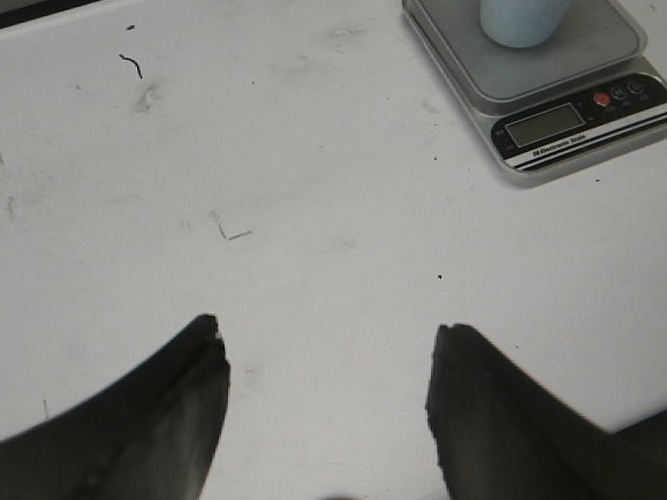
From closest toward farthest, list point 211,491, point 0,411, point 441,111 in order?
1. point 211,491
2. point 0,411
3. point 441,111

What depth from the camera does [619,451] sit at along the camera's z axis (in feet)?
0.244

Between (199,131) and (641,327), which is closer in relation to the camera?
(641,327)

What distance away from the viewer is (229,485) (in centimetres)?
33.0

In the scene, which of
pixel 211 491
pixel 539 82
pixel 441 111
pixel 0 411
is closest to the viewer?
pixel 211 491

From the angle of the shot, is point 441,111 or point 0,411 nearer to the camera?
point 0,411

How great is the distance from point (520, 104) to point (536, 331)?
163 millimetres

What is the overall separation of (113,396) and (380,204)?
0.334m

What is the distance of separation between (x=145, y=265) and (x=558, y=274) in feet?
0.917

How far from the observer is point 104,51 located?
48.4cm

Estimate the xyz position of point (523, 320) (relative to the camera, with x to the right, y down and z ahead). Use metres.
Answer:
(0.122, 0.045, 0.364)

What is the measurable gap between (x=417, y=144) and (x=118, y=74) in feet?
0.843

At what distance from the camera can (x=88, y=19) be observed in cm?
50.2

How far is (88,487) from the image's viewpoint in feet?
0.208

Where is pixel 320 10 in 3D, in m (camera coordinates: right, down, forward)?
(-0.011, -0.211, 0.494)

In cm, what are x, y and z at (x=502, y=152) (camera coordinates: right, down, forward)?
(11.9, -6.9, 39.6)

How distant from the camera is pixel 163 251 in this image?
1.306ft

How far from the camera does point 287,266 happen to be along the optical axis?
1.275 feet

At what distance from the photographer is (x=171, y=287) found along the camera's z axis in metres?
0.386

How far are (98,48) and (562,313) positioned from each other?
1.400 ft

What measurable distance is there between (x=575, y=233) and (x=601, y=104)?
10.2 cm

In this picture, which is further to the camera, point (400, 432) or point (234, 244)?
point (234, 244)

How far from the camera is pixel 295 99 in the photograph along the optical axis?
1.484 ft
